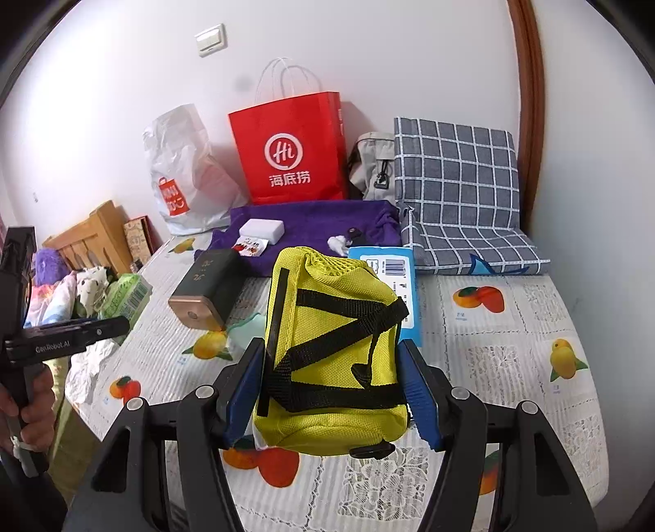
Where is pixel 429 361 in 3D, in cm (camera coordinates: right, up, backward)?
(11.0, -9.4, -26.2)

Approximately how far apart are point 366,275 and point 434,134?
1.378 feet

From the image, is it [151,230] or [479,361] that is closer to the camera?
[479,361]

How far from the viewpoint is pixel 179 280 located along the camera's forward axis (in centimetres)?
44.6

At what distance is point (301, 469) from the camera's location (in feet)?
0.618

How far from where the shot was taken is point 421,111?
48.0cm

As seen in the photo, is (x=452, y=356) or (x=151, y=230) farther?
(x=151, y=230)

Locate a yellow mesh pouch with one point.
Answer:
(332,348)

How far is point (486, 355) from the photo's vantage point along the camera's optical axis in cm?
25.2

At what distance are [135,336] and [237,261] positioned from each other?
24.2cm

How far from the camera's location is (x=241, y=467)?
18.9 cm

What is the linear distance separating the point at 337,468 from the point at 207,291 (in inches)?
10.43

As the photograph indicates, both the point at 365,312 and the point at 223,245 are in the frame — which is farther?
the point at 223,245

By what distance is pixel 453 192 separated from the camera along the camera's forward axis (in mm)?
417

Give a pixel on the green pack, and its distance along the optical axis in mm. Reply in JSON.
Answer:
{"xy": [125, 294], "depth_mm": 186}

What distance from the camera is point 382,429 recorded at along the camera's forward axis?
0.306 ft

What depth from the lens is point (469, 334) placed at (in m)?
0.278

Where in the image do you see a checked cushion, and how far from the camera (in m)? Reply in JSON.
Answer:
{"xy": [459, 188], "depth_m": 0.414}

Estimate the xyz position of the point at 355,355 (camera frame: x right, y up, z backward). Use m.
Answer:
(0.010, -0.034, -0.109)

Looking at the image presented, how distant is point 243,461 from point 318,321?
20.3cm
